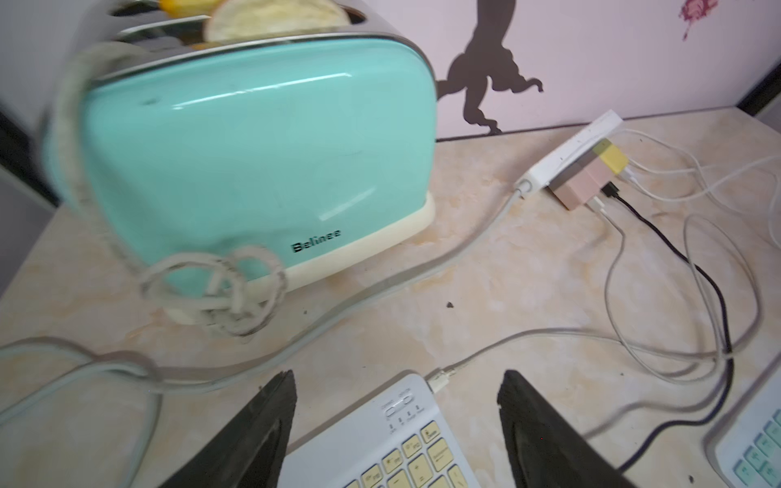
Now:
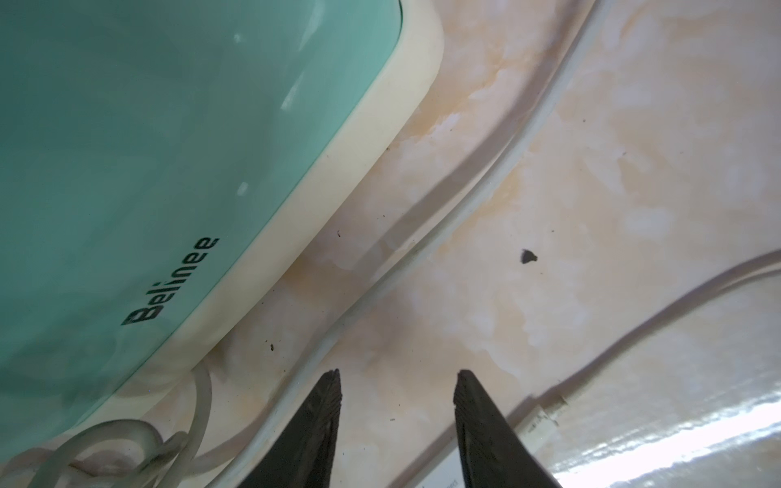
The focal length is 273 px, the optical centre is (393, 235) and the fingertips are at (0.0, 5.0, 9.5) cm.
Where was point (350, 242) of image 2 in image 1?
[370, 275]
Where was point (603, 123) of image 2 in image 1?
[486, 266]
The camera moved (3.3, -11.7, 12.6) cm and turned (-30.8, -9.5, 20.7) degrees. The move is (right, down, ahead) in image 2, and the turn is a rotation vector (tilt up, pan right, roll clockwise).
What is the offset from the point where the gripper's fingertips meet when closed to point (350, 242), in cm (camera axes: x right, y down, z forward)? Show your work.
Match in image 1: (370, 275)
Lens distortion: small
Without the rotation = (370, 275) rotated by (30.8, 9.5, -20.7) degrees = (404, 123)
Parallax in y = 123 − 242 = -119 px
Pixels from centre = 123 − 235 = -112 px
Depth = (focal length × move down − pixels from centre × move ahead) ÷ parallax = (273 × (-11.7) − (-112) × 12.6) ÷ (-119) = (-3194.1 − (-1411.2)) ÷ (-119) = -1782.9 ÷ (-119) = 15.0 cm
Right of the camera = (x − centre x) × depth ÷ focal length = (350 − 393) × 15.0 ÷ 273 = -2.4 cm
Down from the camera = (y − centre y) × depth ÷ focal length = (242 − 235) × 15.0 ÷ 273 = 0.4 cm
Offset = (right, down, depth) − fingertips = (-2.4, 0.4, 15.0) − (0.0, 5.0, 9.5) = (-2.4, -4.6, 5.5) cm
If I closed now, would that point be between the fingertips? no
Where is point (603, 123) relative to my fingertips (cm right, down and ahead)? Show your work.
Match in image 1: (486, 266)
Lens distortion: small
Without the rotation = (486, 266) rotated by (30.8, 9.5, -20.7) degrees = (533, 56)
Parallax in x = 533 − 603 = -70 px
Pixels from centre = 533 − 393 = 140 px
Depth = (focal length × move right − pixels from centre × move ahead) ÷ parallax = (273 × 3.3 − 140 × 12.6) ÷ (-70) = (900.9 − 1764) ÷ (-70) = -863.1 ÷ (-70) = 12.3 cm
Right of the camera ≈ 9.5 cm
Down from the camera ≈ -4.7 cm
Offset = (right, down, depth) − fingertips = (9.5, -4.7, 12.3) − (0.0, 5.0, 9.5) = (9.5, -9.7, 2.8) cm
If I closed now, would that point be between the fingertips? no
